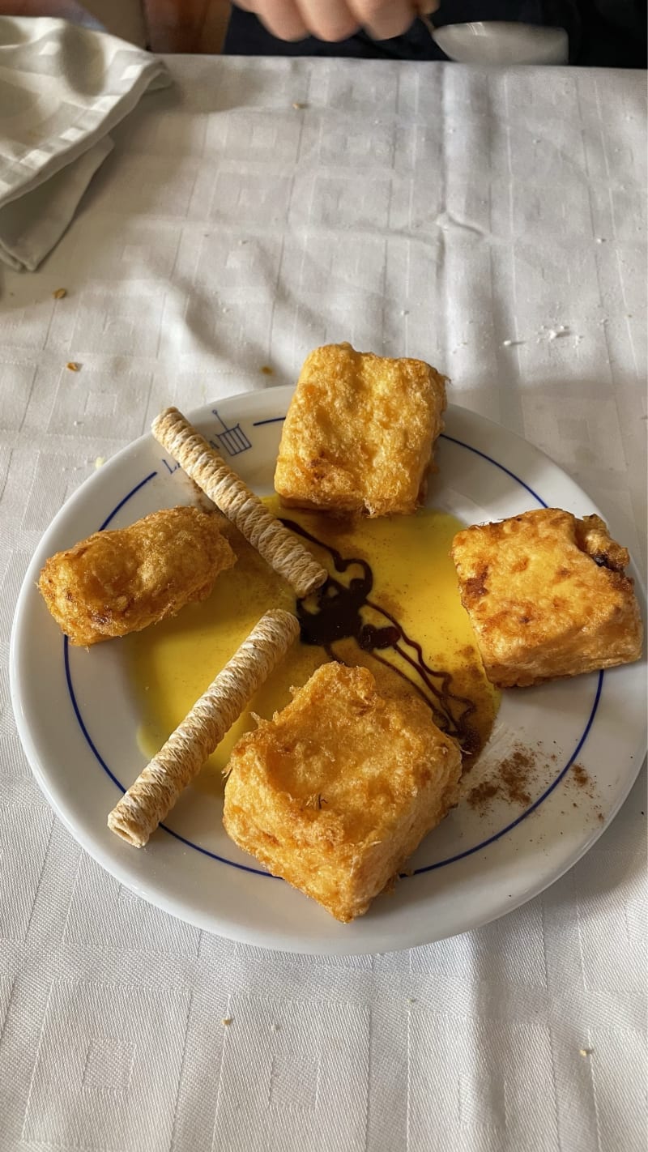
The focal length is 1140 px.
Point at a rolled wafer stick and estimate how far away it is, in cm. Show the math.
Location: (202, 728)
Edge pixels: (122, 838), (290, 613)
Size in the image = √((290 − 122)² + (838 − 613)²) = 281 px
Actual size ≈ 10.4 cm
Distance = focal length × actual size ÷ size in the image = 1140 × 10.4 ÷ 281 = 42.2 cm
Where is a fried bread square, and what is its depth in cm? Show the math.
Location: (341, 788)
Edge pixels: (274, 873), (412, 696)
Size in the image = √((412 − 274)² + (873 − 696)²) = 224 px
Actual size ≈ 7.9 cm
Distance = focal length × actual size ÷ size in the image = 1140 × 7.9 ÷ 224 = 40.2 cm
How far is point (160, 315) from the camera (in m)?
0.599
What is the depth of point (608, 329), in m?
0.595
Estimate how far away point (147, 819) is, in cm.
40.2
